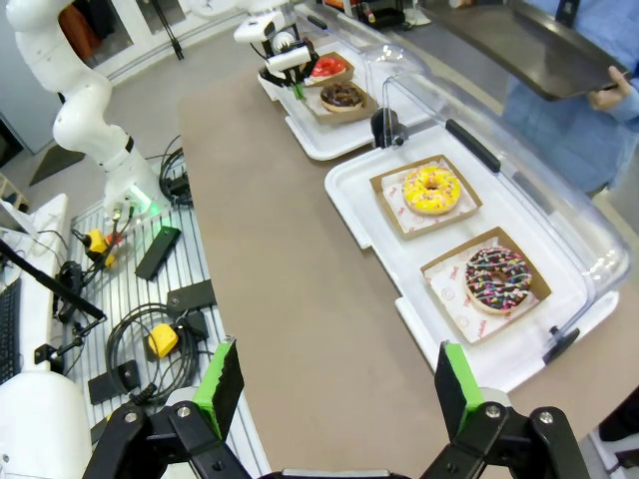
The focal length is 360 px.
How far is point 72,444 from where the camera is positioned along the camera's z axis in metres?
0.276

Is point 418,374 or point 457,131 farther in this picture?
point 418,374

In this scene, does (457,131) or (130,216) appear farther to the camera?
(130,216)

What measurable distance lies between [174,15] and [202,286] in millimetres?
3766

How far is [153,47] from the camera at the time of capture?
10.767 ft

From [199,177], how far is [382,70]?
44.2cm

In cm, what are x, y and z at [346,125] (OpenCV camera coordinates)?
(5.5, -25.6, 71.8)

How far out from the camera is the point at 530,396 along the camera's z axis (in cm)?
37.8

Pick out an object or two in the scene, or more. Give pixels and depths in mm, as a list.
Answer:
- yellow donut (430,191): 550 mm
- dark sprinkled donut (498,279): 432 mm

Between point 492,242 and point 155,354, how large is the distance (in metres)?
0.666

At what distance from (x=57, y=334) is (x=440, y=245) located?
94.1 centimetres

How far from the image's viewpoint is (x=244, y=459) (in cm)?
54.5

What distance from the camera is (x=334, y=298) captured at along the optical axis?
51.8 centimetres

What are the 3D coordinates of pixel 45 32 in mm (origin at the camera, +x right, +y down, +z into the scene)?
(-551, -433, 469)

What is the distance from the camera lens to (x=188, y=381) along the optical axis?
24.97 inches

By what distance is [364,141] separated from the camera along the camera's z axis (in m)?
0.652

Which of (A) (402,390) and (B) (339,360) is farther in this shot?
(B) (339,360)

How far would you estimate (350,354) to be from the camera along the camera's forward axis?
1.534ft
